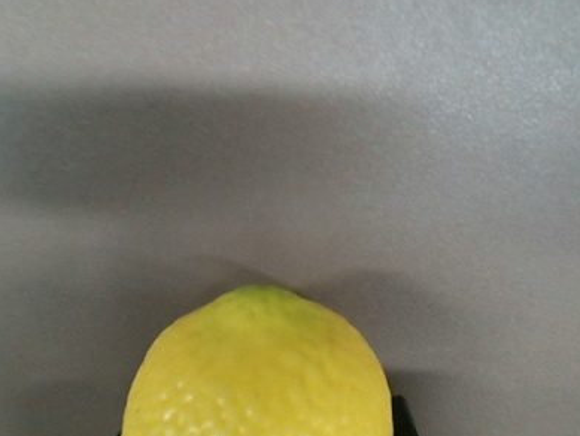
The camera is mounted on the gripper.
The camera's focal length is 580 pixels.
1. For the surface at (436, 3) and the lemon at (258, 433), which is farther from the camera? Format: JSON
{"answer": "surface at (436, 3)"}
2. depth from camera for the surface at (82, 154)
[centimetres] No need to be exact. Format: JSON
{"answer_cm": 15}
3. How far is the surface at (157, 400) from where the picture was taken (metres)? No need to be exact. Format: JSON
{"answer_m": 0.11}
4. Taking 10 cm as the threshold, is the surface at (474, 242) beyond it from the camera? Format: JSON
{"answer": true}
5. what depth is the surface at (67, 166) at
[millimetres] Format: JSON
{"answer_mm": 152}
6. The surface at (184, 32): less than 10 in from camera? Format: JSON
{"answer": true}
